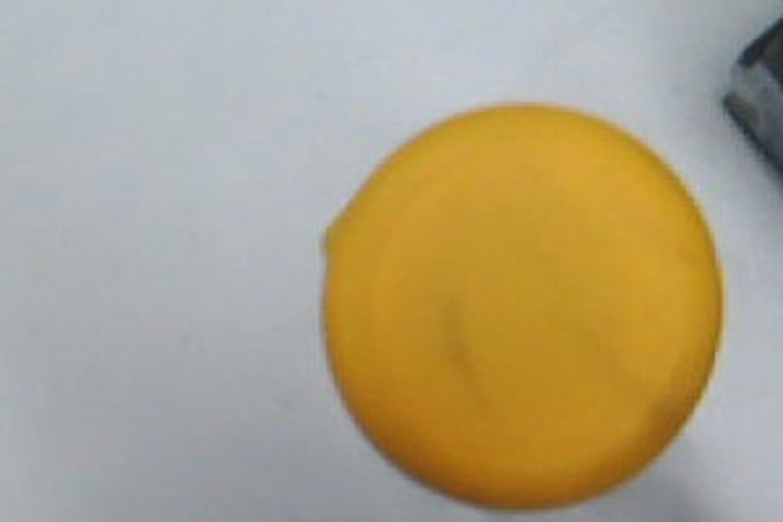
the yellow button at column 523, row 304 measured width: 3.8cm
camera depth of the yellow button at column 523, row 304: 12.0cm
